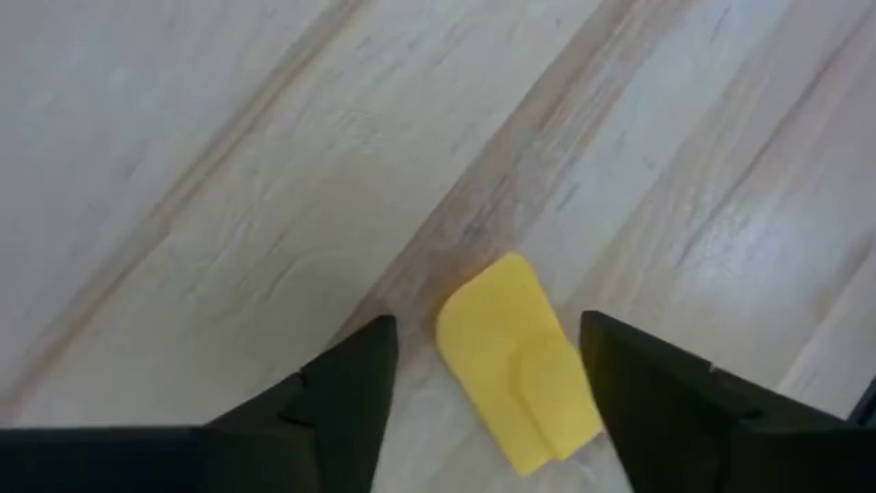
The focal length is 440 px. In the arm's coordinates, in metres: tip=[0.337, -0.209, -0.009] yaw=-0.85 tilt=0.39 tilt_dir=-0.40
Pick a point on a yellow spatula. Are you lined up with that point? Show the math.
Yellow spatula: pixel (518, 369)
Going straight down, the gripper lands at: (482, 328)
Gap right in the picture: about 0.005 m
Gap up in the picture: about -0.008 m
Picture right, in the arm's axes = (cos(yaw), sin(yaw)) = (cos(-0.85), sin(-0.85)) = (0.660, -0.751)
Picture up, in the arm's axes = (-sin(yaw), cos(yaw)) = (0.751, 0.660)
Move = gap right * picture right + gap up * picture up = 0.005 * (0.660, -0.751) + (-0.008) * (0.751, 0.660) = (-0.003, -0.009) m
Target = tip + move = (0.337, -0.209) + (-0.003, -0.009) = (0.334, -0.218) m
Length of the move = sqrt((-0.003)^2 + (-0.009)^2) = 0.009 m
Lined up (within 0.02 m)? 0.009 < 0.02, so yes
